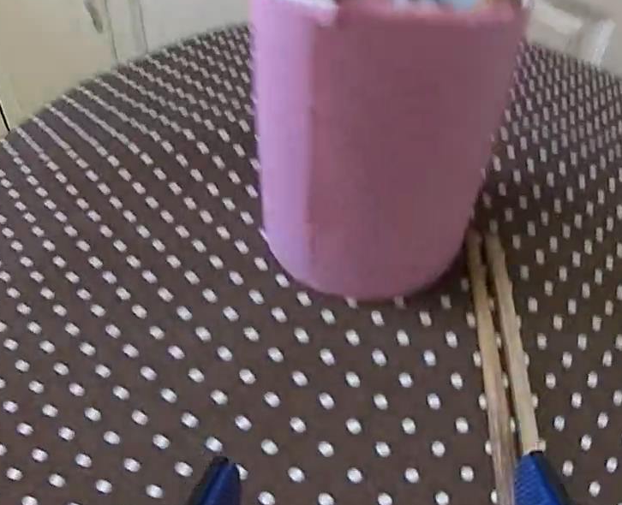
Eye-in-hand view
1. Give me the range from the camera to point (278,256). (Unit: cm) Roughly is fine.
20 cm
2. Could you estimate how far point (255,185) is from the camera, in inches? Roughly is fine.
9 in
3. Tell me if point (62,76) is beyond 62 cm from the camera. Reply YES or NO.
YES
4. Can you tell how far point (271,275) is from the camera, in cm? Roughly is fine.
20 cm
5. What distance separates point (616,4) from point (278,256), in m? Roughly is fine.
0.58 m
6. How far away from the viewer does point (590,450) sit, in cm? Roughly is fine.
15 cm
